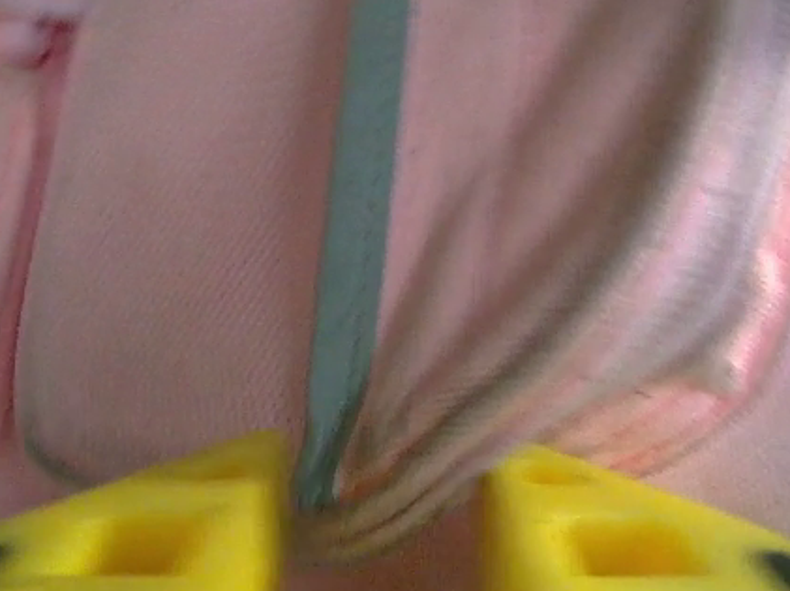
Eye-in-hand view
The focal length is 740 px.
**For the fingers to point straight at the bag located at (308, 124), how much horizontal and vertical travel is needed?
Options: 0.011 m to the left, 0.028 m down | 0.011 m to the left, 0.028 m up**
0.011 m to the left, 0.028 m up

